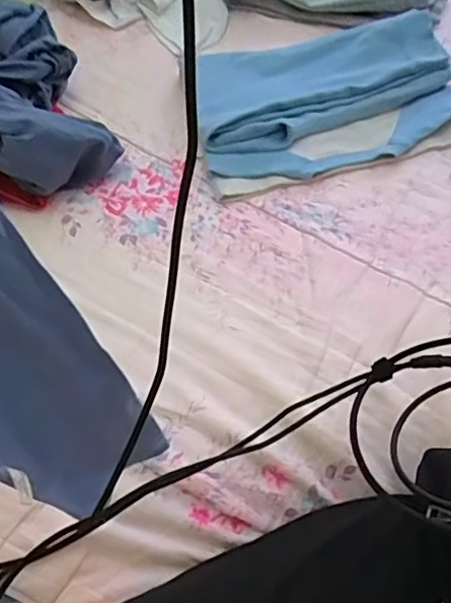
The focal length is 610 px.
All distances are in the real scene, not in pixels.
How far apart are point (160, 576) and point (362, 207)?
425 millimetres

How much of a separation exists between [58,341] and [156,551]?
23.8cm

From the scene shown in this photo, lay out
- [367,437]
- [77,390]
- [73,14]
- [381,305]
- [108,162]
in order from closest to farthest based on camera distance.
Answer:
[77,390], [367,437], [381,305], [108,162], [73,14]

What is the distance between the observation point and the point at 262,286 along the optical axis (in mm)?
623

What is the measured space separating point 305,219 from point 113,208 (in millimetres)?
215

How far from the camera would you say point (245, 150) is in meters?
0.70

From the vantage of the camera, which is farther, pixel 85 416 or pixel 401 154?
pixel 401 154

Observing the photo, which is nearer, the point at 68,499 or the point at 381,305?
the point at 68,499

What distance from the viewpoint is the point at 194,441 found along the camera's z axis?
549mm

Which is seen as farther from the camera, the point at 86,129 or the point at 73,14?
the point at 73,14

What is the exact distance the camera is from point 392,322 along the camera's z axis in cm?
59.7

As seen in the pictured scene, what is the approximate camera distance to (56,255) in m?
0.65

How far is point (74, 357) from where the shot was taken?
1.271ft

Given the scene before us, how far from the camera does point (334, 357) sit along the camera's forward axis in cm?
58.0

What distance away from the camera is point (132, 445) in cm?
47.3

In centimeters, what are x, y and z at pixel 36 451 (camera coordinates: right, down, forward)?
(-12.5, 9.9, 40.8)

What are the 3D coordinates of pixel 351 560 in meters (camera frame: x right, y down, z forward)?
(0.094, 0.193, 0.448)

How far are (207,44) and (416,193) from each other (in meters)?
0.38

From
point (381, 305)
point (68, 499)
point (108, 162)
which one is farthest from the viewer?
point (108, 162)

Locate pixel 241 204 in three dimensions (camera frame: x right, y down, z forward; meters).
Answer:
(0.018, -0.108, 0.682)

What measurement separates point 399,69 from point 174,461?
534 mm

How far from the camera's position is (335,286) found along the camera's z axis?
61.5 cm

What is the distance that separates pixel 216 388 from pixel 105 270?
0.579 feet
